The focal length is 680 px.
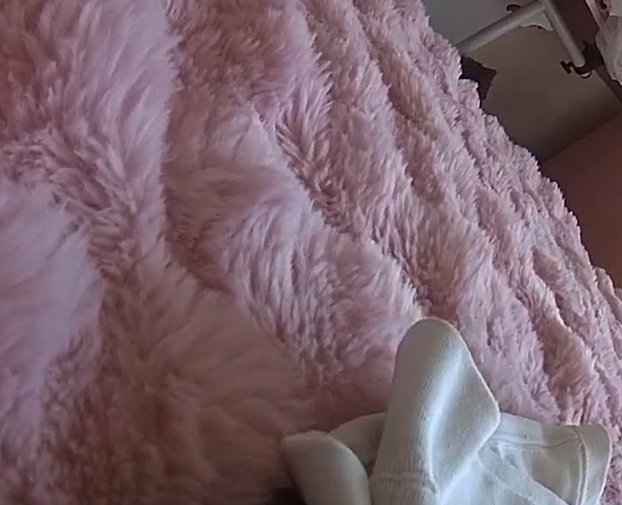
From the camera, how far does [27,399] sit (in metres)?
0.100

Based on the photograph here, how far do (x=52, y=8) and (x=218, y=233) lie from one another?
0.217ft

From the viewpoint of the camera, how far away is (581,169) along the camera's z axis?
1.556 meters

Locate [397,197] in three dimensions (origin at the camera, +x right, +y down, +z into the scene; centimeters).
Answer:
(3.2, -2.1, 24.9)

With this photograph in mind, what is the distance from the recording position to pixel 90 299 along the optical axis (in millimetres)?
119

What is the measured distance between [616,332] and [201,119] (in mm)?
632

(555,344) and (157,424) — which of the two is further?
(555,344)

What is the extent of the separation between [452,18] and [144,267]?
1.424 m

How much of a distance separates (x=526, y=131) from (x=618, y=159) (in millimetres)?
255

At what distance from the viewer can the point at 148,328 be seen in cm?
13.0

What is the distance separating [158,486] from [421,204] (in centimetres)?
18.2

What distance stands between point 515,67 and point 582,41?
0.716 ft

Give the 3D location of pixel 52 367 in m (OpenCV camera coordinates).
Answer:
(-0.044, 0.018, 0.107)

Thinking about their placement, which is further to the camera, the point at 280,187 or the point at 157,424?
the point at 280,187

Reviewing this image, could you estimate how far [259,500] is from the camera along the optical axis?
131mm

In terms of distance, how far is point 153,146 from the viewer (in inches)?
5.90

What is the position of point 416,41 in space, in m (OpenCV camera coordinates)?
(0.084, -0.180, 0.545)

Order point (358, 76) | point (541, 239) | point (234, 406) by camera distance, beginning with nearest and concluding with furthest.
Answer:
point (234, 406)
point (358, 76)
point (541, 239)

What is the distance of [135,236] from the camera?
0.135 m

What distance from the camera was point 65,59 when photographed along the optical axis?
0.442 ft

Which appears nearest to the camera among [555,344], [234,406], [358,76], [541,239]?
[234,406]

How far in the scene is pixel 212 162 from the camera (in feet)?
0.543

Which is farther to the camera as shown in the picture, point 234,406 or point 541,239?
point 541,239
